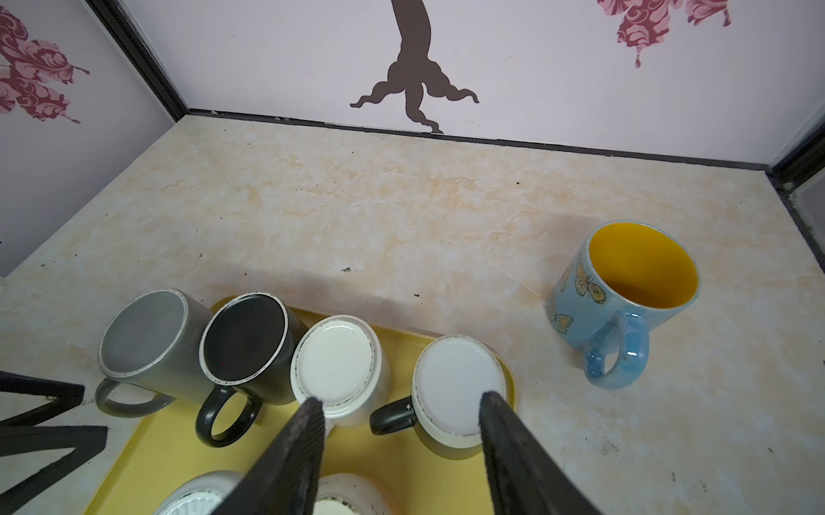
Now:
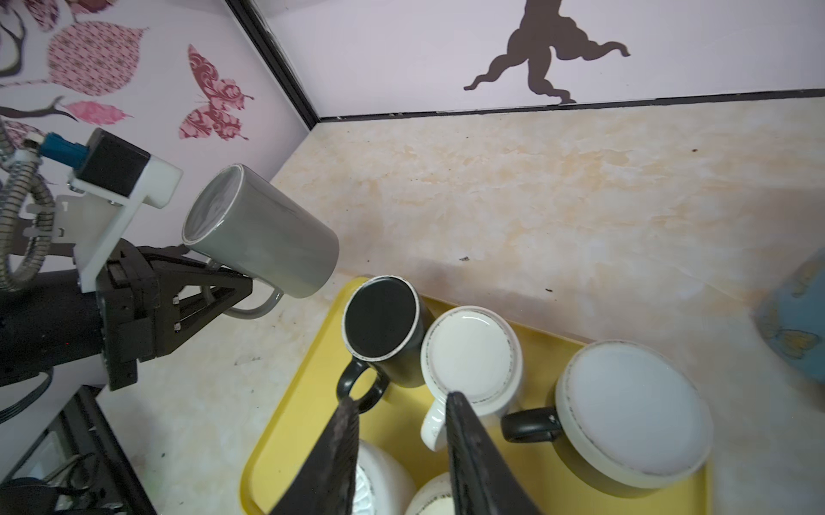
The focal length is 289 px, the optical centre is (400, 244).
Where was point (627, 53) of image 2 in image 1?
[477, 100]
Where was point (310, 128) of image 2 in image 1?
[175, 119]
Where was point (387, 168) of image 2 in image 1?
[269, 175]
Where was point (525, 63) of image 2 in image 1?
[402, 93]
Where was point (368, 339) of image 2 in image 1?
[231, 362]
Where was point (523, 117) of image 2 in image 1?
[401, 140]
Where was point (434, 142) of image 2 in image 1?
[320, 153]
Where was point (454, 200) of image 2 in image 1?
[338, 212]
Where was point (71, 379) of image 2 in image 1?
out of view
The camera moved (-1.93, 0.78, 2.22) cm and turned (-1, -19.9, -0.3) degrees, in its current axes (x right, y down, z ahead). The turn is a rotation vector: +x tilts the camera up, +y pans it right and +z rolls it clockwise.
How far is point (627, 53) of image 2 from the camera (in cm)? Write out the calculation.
Match in image 1: (477, 100)
Lens distortion: small, but non-square pixels can throw off triangulation
Estimated depth ≈ 41.8 cm
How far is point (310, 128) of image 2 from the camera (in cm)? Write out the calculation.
Match in image 1: (175, 119)
Lens distortion: small
Corrected for the turn = (175, 119) rotated by (1, 19.9, 0.3) degrees = (306, 134)
Shift in y = 134 - 128 = 6 px, too small to triangulate
Estimated depth ≈ 83.0 cm
